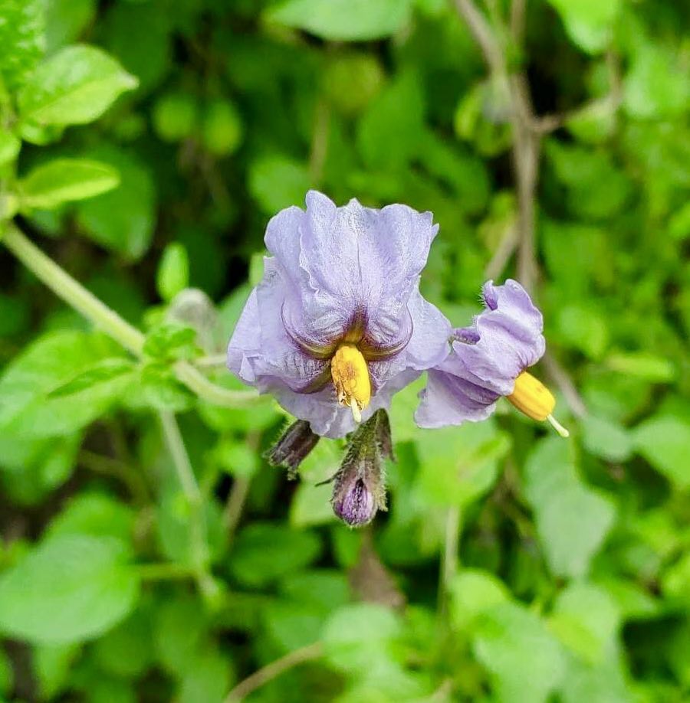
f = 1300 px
Estimate the distance between the camera and point <192, 439>. Measure in millimeters. No need to be exact. Digits only.

262

How long would a straight line from the purple flower near <340, 312> to the background leaf near <73, 87> be, in millimeters? No need to be exact. Digits only.

66

Judging from the image, how far is the green leaf near <566, 509> from point <361, 364>, in millimeters? No need to be exact. Digits only.

106

Tell me the distance between the camera and the background leaf near <73, 87>. Measure in millimeters. No need to be exact. Digits only.

180

depth from camera for the purple-tinged bud near <363, 472>
Measure in millimeters. No need to be exact. Digits only.

150

The purple flower near <340, 312> or the green leaf near <566, 509>, which one's closer?

purple flower

Please tell me the depth of point <616, 336> as seen from the camera. Measure in millimeters. No need to be exact. Digits only.

275

